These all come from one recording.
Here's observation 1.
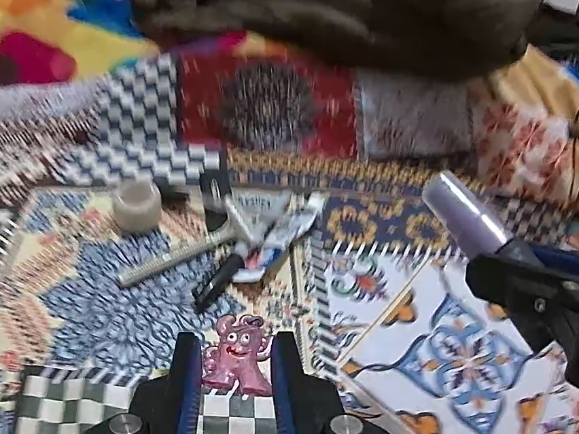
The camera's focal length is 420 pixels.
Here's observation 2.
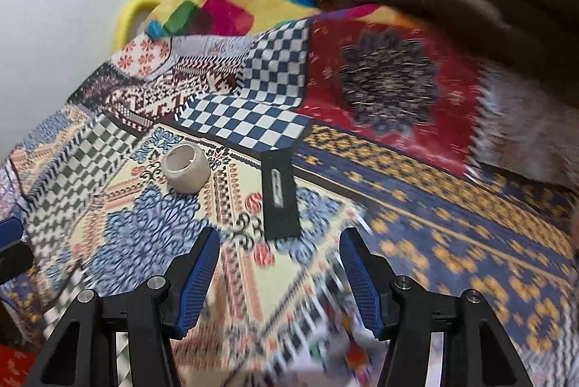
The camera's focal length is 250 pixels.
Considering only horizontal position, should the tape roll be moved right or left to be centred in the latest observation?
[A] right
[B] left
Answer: A
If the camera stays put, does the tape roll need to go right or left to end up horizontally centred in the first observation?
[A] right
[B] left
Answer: A
